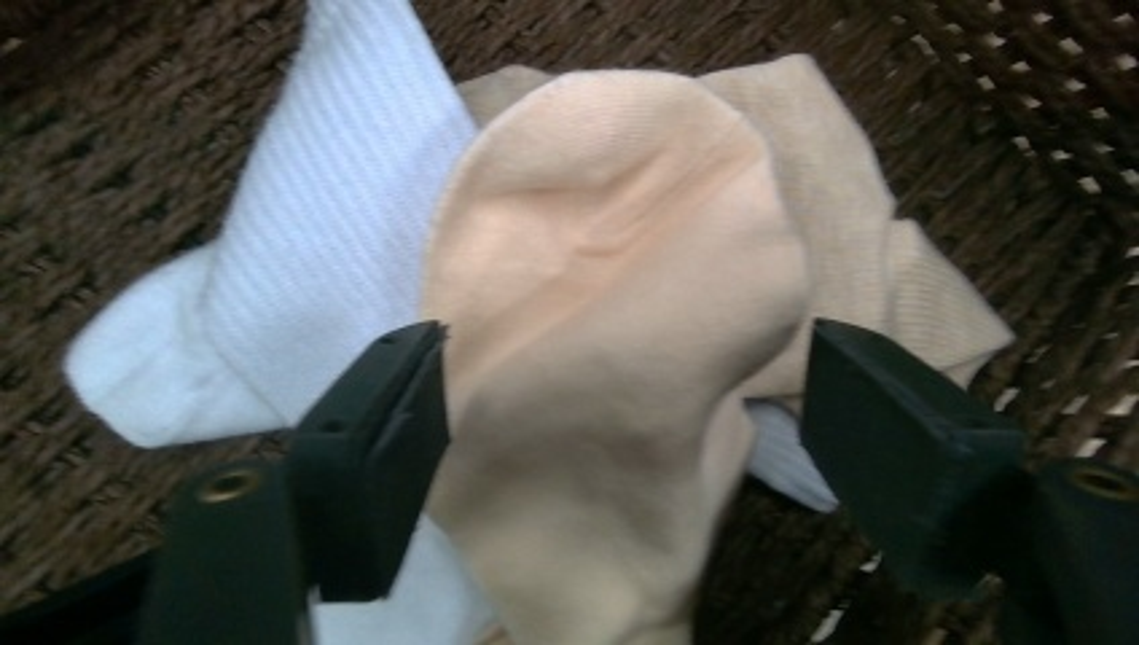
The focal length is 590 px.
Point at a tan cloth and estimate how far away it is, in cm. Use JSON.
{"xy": [627, 291], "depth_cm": 10.6}
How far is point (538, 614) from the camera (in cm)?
11.8
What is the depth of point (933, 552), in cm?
6.9
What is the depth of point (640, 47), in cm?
16.7
